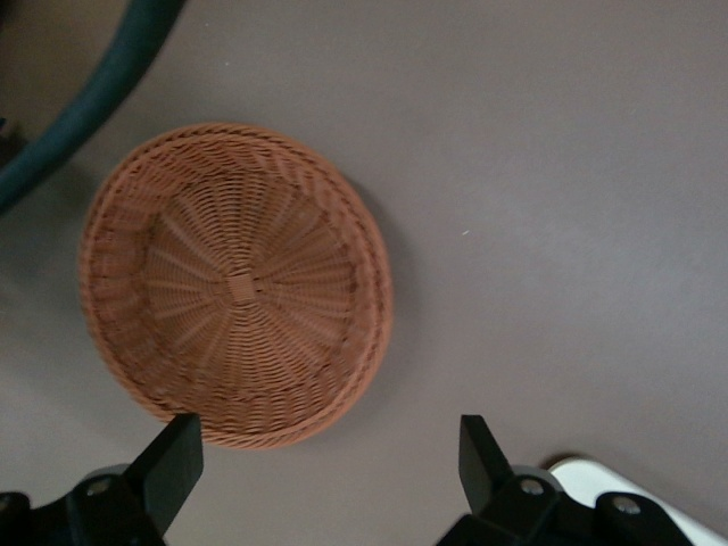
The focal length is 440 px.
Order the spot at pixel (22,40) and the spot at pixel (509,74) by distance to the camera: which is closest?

spot at pixel (509,74)

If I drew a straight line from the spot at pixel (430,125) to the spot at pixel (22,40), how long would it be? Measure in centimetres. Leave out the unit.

40.3

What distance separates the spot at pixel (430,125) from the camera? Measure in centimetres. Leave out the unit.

38.4

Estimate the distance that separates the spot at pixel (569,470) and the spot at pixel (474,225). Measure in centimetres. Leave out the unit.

25.2

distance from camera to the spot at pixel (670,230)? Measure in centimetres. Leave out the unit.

37.0

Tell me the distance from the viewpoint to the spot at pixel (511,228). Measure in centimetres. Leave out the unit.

39.0

